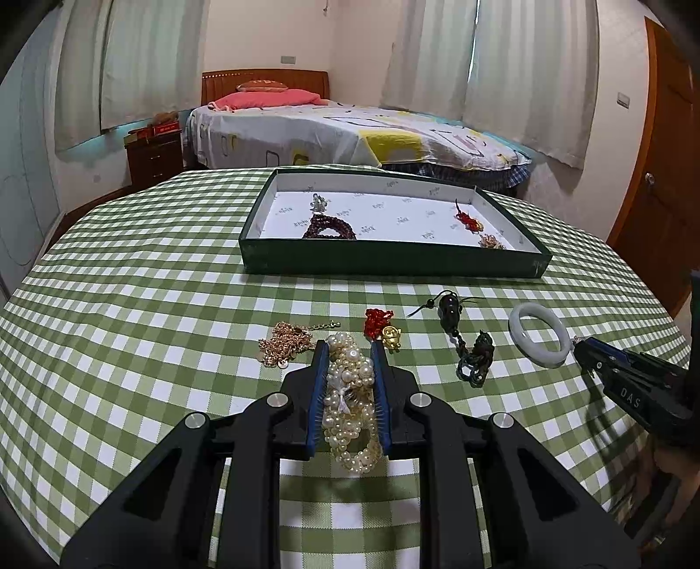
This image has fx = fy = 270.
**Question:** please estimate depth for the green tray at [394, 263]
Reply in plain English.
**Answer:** Estimated at 23.3 centimeters.

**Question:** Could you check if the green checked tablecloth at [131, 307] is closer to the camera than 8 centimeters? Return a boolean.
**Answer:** false

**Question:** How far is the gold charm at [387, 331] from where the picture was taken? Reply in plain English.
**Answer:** That's 18.3 centimeters.

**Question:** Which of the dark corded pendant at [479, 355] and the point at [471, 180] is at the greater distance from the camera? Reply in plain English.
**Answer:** The point at [471, 180] lies farther out.

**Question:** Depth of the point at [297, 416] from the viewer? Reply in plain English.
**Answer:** About 7.4 centimeters.

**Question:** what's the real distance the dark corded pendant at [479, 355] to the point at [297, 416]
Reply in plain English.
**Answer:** That's roughly 14.2 centimeters.

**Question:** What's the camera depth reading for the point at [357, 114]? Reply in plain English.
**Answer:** It's 109.1 centimeters away.

